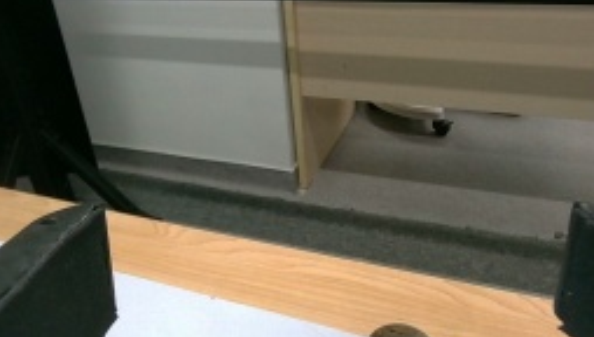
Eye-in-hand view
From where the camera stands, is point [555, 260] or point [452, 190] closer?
point [555, 260]
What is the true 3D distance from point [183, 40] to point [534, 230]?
3.8 feet
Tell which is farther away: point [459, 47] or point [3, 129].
point [3, 129]
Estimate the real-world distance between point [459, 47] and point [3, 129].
4.3 feet
